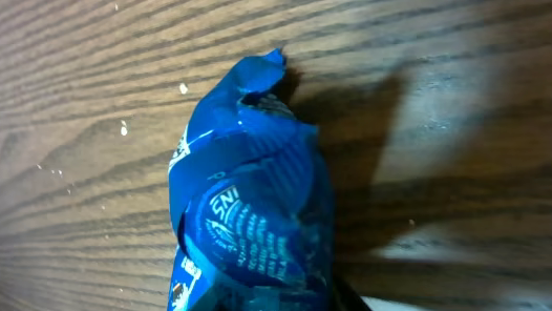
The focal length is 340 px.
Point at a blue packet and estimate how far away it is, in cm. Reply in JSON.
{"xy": [253, 195], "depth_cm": 6.9}
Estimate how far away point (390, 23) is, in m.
0.073
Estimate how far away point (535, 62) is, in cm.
6.3
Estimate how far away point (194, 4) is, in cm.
9.7
